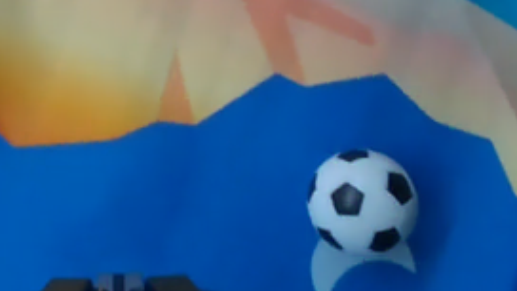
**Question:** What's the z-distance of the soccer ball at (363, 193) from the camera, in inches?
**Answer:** approximately 11.0 inches

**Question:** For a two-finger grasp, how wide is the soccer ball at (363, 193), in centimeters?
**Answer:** approximately 3.5 centimeters

